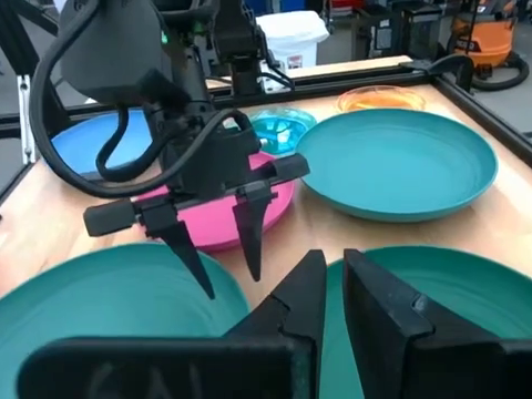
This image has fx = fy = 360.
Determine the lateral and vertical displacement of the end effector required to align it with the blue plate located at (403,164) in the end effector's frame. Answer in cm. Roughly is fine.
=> Move the gripper 13 centimeters to the right and 7 centimeters down.
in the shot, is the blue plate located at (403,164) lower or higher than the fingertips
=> The blue plate located at (403,164) is higher in the shot.
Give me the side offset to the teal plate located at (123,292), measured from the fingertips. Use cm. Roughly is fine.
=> 18 centimeters to the left, roughly.
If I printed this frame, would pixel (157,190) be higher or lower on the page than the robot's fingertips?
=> Pixel (157,190) is higher in the frame.
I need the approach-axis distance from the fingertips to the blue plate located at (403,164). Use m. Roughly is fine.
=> Still 0.38 meters.
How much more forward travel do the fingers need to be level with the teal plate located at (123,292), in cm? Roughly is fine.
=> That'd be 20 centimeters.
